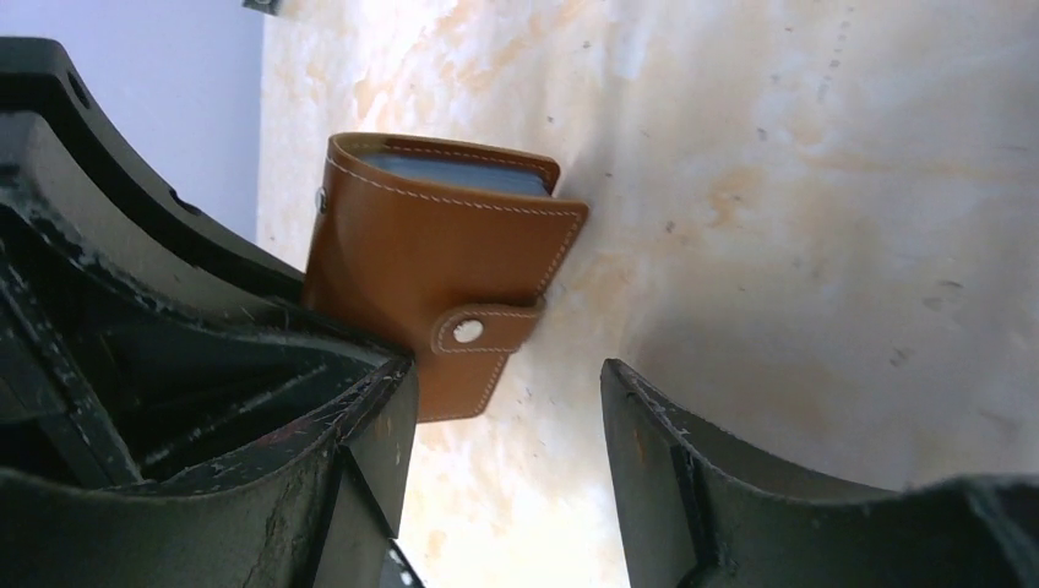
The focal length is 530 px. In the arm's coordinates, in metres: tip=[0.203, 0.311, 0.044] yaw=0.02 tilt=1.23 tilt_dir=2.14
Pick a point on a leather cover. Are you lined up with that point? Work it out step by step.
Leather cover: pixel (438, 256)
Where the gripper would land if lowered vertically: (505, 370)
Offset right in the image ≈ -0.011 m
Offset up in the image ≈ 0.032 m
Image right, in the arm's axes = (cos(yaw), sin(yaw)) = (cos(0.02), sin(0.02)) = (1.000, 0.020)
Image up, in the arm's axes = (-sin(yaw), cos(yaw)) = (-0.020, 1.000)
Move = offset right × image right + offset up × image up = -0.011 × (1.000, 0.020) + 0.032 × (-0.020, 1.000) = (-0.012, 0.032) m
Target = tip + move = (0.203, 0.311) + (-0.012, 0.032) = (0.191, 0.343) m
Distance to move = √((-0.012)² + 0.032²) = 0.034 m
Lined up (within 0.02 m)? 0.034 ≥ 0.02, so no
